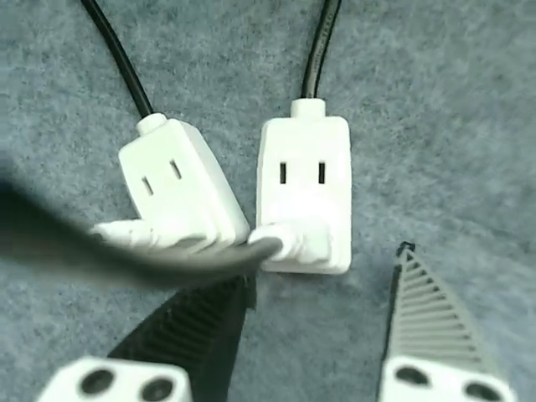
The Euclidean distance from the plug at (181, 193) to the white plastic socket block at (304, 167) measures 1.6 inches.
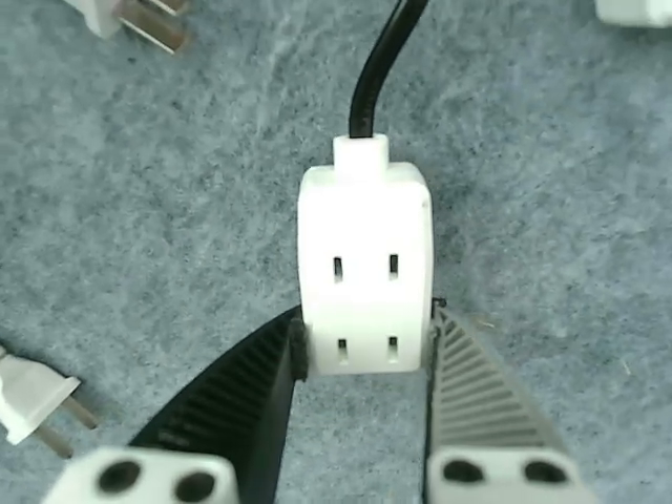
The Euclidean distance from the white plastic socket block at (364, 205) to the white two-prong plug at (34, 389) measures 5.0 inches.
